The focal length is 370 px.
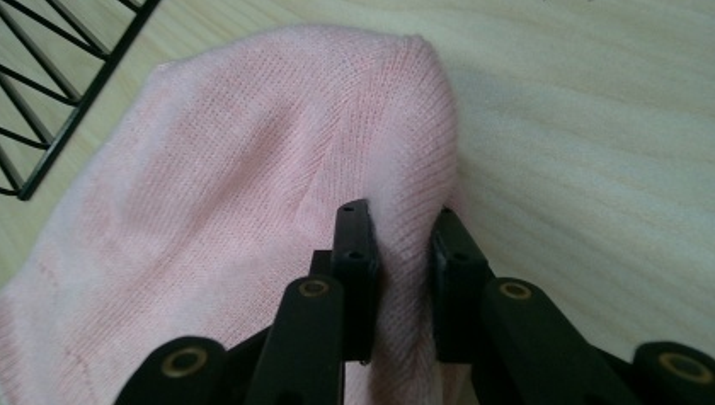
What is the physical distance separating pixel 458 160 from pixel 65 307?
0.490 ft

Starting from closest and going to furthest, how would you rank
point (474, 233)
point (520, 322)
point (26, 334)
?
point (520, 322) → point (474, 233) → point (26, 334)

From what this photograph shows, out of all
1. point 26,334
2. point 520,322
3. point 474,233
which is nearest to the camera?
point 520,322

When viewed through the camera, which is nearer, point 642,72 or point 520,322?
point 520,322

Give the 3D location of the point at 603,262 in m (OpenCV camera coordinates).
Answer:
(0.071, 0.017, 0.106)

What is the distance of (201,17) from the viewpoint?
182 mm

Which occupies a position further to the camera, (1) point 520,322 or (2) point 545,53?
(2) point 545,53

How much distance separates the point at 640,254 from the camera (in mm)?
103

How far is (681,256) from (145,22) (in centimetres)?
25.1

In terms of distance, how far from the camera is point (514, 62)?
0.125m

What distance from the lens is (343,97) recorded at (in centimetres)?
8.8

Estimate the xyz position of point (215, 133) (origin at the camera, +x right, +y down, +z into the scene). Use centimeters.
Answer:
(-3.8, -1.8, 9.8)

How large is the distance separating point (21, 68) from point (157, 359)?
11.02 inches

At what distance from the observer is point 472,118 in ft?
0.417

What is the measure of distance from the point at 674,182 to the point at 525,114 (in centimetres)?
4.5

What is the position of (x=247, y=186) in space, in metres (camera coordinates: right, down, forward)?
(-0.032, -0.005, 0.106)

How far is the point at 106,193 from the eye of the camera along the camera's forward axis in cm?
11.8

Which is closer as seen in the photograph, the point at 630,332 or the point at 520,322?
the point at 520,322

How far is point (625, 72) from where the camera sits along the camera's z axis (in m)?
0.112

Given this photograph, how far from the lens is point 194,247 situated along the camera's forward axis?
0.381 feet

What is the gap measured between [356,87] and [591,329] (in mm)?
93

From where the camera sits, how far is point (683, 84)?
0.349ft

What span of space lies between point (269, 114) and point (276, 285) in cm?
4.5
